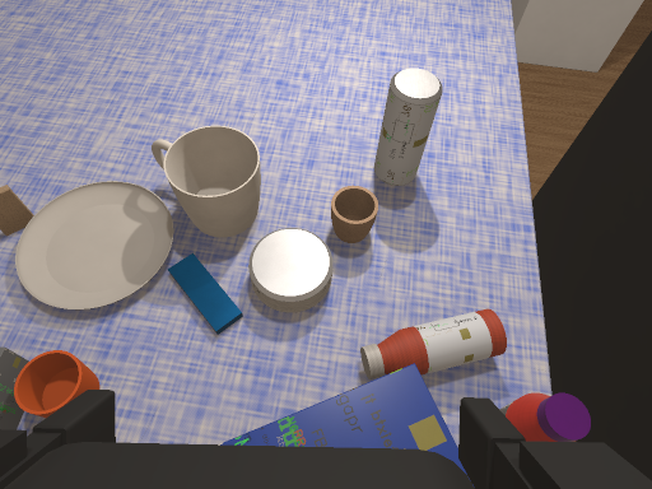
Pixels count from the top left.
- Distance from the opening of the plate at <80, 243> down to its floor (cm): 1.2 centimeters
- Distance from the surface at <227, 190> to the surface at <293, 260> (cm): 13.9 centimeters
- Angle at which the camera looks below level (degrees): 59 degrees
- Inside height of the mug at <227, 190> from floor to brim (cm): 7.9 centimeters
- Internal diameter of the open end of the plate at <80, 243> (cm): 15.7 centimeters
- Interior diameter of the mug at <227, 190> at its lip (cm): 9.1 centimeters
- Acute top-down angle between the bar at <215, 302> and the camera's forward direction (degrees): 45 degrees
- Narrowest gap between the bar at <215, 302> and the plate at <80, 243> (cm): 0.6 centimeters
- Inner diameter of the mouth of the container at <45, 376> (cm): 4.8 centimeters
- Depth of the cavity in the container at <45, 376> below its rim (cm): 3.8 centimeters
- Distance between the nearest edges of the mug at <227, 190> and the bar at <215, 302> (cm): 2.9 centimeters
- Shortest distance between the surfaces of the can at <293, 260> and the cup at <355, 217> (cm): 2.3 centimeters
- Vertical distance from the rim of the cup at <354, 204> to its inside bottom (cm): 4.3 centimeters
